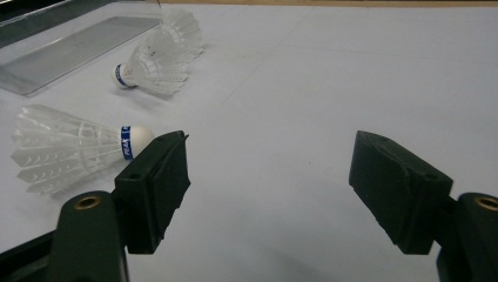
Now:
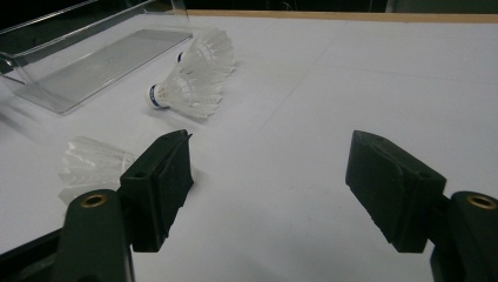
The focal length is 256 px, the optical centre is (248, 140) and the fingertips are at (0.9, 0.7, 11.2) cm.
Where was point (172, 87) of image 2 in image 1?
[138, 66]
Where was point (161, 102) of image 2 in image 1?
[127, 81]
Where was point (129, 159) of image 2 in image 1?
[88, 126]
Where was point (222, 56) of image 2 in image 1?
[190, 39]
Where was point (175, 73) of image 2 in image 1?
[141, 53]
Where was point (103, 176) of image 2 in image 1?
[59, 140]
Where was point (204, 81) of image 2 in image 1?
[171, 61]
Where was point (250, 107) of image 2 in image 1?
[215, 84]
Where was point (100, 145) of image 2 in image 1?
[57, 112]
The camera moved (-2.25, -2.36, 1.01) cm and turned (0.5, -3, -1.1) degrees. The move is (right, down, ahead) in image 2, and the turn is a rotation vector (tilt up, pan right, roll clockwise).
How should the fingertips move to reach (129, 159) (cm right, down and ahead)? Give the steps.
Same point in image 1: (88, 126)
Lens distortion: small
Corrected for the turn = (88, 126) rotated by (-0.5, 3, 1.1) degrees = (106, 126)
Parallax in y = 126 - 159 = -33 px
Pixels from centre = 126 - 140 = -14 px
Depth = (focal length × move down - pixels from centre × move ahead) / parallax = (256 × (-2.36) - (-14) × 1.01) / (-33) = (-604.16 - (-14.14)) / (-33) = -590.02 / (-33) = 17.9 cm
Right of the camera = (x - centre x) × depth / focal length = (129 - 248) × 17.9 / 256 = -8.3 cm
Down from the camera = (y - centre y) × depth / focal length = (159 - 140) × 17.9 / 256 = 1.3 cm
Offset = (right, down, depth) - fingertips = (-8.3, 1.3, 17.9) - (0.9, 0.7, 11.2) = (-9.2, 0.6, 6.7) cm
Between the fingers? no
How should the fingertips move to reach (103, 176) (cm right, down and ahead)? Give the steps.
Same point in image 1: (59, 140)
Lens distortion: small
Corrected for the turn = (59, 140) rotated by (-0.5, 3, 1.1) degrees = (79, 139)
Parallax in y = 139 - 176 = -37 px
Pixels from centre = 139 - 140 = -1 px
Depth = (focal length × move down - pixels from centre × move ahead) / parallax = (256 × (-2.36) - (-1) × 1.01) / (-37) = (-604.16 - (-1.01)) / (-37) = -603.15 / (-37) = 16.3 cm
Right of the camera = (x - centre x) × depth / focal length = (103 - 248) × 16.3 / 256 = -9.2 cm
Down from the camera = (y - centre y) × depth / focal length = (176 - 140) × 16.3 / 256 = 2.3 cm
Offset = (right, down, depth) - fingertips = (-9.2, 2.3, 16.3) - (0.9, 0.7, 11.2) = (-10.1, 1.6, 5.1) cm
Between the fingers? no
